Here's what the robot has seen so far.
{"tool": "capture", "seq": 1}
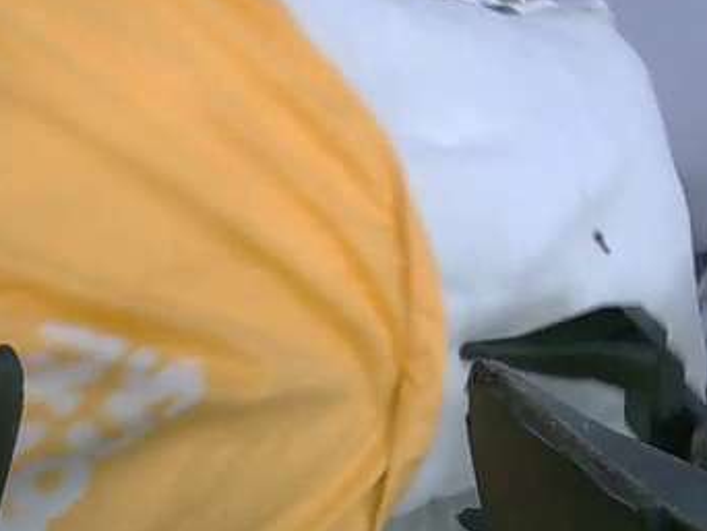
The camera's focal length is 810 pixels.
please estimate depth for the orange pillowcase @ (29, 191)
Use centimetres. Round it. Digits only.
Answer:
26
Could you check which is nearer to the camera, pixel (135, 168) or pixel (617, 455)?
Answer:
pixel (617, 455)
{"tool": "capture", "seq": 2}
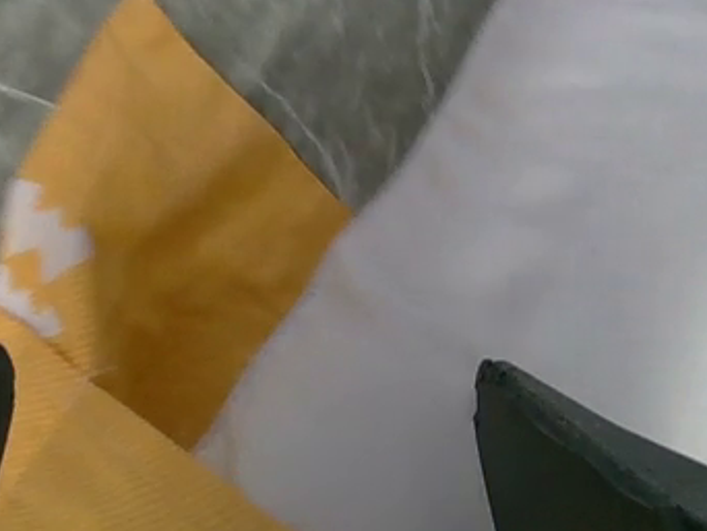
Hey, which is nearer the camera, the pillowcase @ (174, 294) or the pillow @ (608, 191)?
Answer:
pillow
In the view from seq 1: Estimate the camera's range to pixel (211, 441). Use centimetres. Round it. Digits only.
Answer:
28
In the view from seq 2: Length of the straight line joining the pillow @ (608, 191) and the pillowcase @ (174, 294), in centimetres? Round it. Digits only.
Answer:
16
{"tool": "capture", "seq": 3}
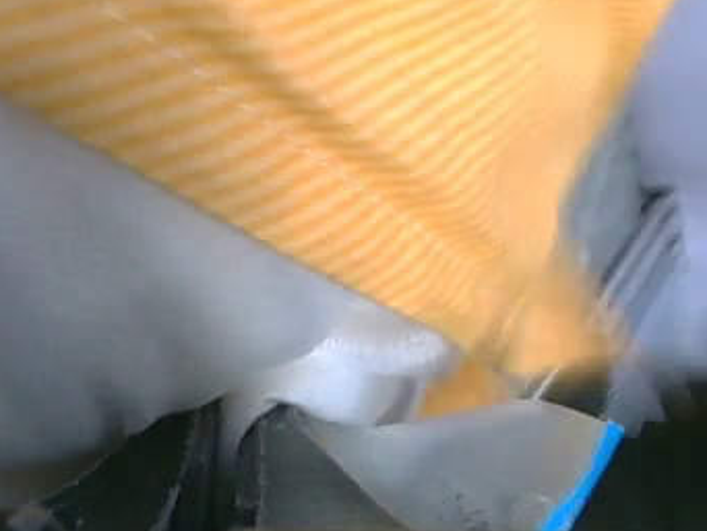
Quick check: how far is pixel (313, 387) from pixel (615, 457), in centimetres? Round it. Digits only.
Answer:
9
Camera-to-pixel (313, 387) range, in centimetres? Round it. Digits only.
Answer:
13
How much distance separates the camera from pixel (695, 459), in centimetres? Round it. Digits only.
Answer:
18
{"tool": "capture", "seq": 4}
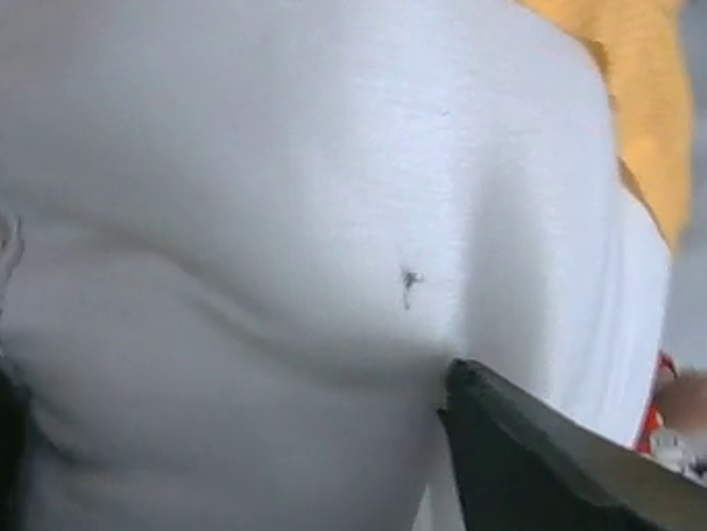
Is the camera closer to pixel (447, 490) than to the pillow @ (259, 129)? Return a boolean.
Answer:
False
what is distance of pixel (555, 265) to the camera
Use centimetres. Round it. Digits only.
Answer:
16
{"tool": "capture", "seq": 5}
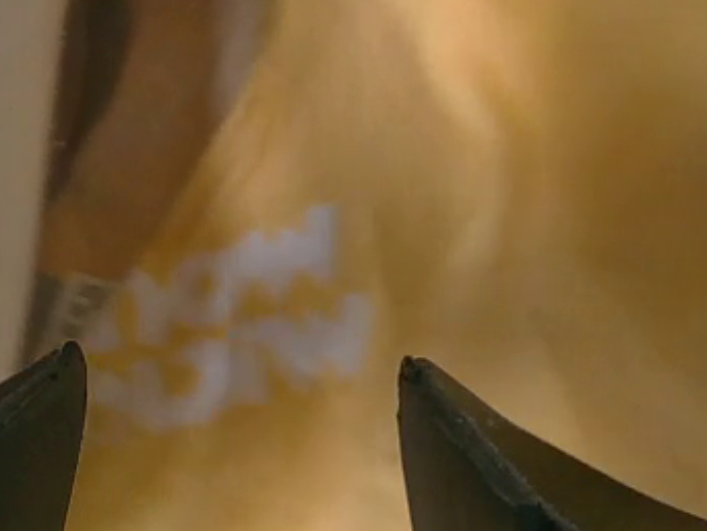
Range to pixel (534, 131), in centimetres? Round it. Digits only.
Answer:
18
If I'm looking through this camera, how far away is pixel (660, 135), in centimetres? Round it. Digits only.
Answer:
17
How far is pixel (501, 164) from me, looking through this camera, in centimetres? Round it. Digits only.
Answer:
19
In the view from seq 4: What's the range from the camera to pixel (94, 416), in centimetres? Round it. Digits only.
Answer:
12
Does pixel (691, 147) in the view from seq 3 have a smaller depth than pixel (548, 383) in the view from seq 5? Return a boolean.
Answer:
False
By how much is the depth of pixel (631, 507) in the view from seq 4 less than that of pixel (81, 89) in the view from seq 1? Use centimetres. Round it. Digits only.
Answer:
19
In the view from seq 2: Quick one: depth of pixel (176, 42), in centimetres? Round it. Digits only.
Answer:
28
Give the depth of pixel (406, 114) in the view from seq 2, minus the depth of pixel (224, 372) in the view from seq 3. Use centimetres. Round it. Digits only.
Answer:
20
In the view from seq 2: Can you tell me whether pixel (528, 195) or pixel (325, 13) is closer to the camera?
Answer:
pixel (528, 195)
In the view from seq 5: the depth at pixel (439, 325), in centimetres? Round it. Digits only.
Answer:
19
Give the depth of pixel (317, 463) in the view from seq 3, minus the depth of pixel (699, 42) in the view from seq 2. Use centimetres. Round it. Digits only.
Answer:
-11
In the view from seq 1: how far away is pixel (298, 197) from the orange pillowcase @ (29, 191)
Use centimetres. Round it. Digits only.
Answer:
11
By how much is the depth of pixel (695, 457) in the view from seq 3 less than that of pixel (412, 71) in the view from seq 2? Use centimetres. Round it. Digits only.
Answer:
14
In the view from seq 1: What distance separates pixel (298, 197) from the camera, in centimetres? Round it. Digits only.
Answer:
32
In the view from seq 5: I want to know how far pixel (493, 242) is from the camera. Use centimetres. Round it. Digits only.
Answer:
19
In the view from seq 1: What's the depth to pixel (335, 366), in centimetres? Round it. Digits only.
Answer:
32
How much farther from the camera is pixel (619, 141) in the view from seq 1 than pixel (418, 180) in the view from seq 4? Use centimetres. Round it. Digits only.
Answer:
38
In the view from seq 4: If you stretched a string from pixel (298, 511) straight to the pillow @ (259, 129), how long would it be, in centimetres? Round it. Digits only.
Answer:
6
